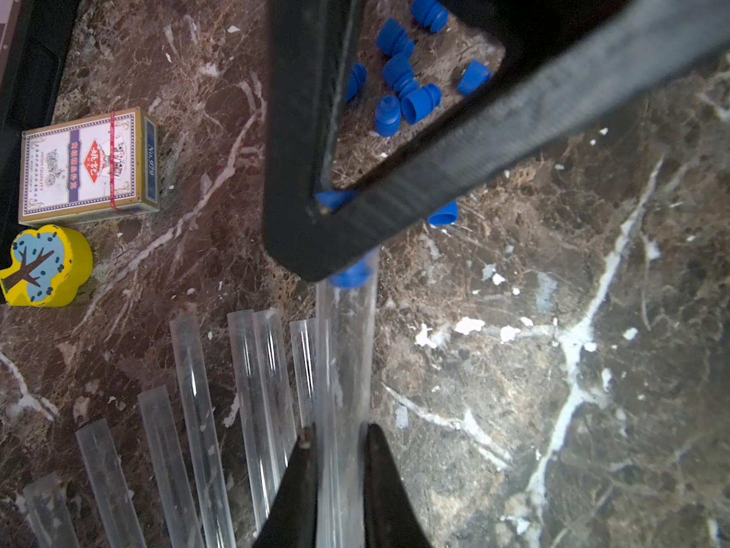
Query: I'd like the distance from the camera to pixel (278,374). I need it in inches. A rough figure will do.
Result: That's 7 in.
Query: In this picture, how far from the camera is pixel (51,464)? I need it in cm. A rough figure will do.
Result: Roughly 18 cm.
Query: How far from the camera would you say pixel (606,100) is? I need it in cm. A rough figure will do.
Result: That's 4 cm.
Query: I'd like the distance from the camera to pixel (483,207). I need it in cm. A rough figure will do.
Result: Around 18 cm.
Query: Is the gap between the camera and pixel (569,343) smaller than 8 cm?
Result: No
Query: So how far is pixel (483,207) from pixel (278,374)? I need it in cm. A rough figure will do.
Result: Close to 15 cm.
